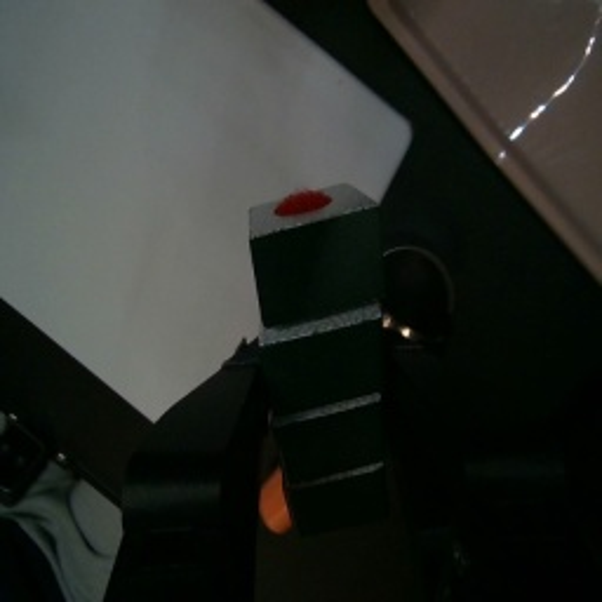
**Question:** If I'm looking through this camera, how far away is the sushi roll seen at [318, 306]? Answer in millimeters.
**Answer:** 107

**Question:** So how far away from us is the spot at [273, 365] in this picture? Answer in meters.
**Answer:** 0.107

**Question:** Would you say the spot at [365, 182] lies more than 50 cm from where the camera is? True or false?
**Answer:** False

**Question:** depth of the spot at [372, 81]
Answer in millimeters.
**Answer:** 227

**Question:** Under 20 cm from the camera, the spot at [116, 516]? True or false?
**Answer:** False

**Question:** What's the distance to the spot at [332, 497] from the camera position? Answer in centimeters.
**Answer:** 12.3

